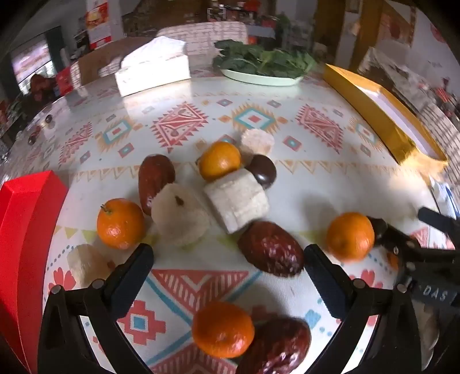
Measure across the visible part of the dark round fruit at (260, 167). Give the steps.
Physical size ≈ 2.5 cm
Edges: (251, 158), (274, 181)
Size in pixels = sqrt((274 - 251)^2 + (181 - 158)^2) = 33 px
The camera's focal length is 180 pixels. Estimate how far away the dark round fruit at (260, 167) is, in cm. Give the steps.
Distance from the camera = focal length * physical size / size in pixels = 180 * 2.5 / 33 = 13.6 cm
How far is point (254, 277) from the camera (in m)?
0.104
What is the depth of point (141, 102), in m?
0.237
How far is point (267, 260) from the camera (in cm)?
9.2
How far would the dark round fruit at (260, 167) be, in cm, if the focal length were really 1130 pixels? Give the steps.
Distance from the camera = focal length * physical size / size in pixels = 1130 * 2.5 / 33 = 85.6 cm
